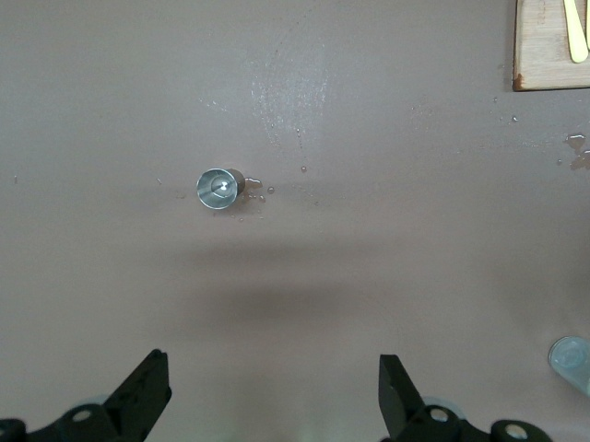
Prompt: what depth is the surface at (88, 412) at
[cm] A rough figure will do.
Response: 10cm, roughly.

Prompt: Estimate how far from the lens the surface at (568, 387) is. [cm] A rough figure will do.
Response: 62cm or so.

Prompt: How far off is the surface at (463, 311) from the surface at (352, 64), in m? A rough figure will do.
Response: I get 0.43m.

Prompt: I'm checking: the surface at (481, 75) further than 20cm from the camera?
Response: Yes

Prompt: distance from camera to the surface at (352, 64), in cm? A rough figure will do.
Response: I'd estimate 51cm.

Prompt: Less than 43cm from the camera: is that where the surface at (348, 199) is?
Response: No

